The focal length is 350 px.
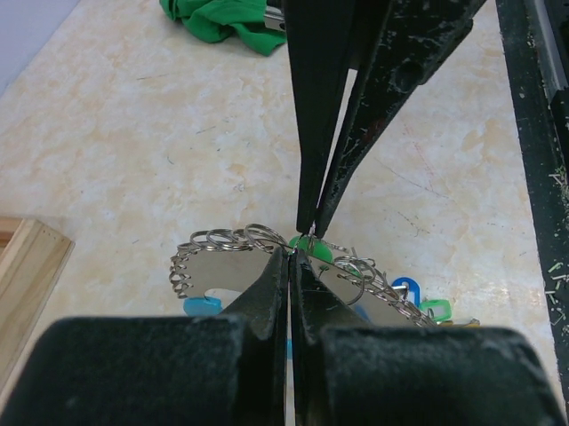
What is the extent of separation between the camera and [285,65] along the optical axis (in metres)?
0.446

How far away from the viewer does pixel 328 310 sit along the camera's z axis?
0.084m

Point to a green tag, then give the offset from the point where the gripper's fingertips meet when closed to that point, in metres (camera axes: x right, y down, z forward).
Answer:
(320,252), offset (0.013, -0.001, 0.010)

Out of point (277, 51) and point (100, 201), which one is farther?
point (277, 51)

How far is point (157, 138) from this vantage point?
1.379 feet

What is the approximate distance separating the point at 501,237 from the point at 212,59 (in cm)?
41.7

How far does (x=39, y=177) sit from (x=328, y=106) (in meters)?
0.449

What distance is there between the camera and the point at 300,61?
0.103m

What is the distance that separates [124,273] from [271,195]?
16.0 cm

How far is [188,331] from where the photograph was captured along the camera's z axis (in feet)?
0.109

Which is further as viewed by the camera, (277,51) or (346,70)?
(277,51)

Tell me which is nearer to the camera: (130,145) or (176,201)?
(176,201)

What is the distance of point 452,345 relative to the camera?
0.032 meters

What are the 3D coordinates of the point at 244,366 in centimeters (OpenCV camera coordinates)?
(-0.5, 1.7, 3.8)

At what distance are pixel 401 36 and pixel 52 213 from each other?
42.5cm

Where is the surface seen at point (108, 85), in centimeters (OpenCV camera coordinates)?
(-26.1, -18.5, 49.7)

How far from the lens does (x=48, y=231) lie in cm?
32.9

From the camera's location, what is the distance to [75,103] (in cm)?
48.9
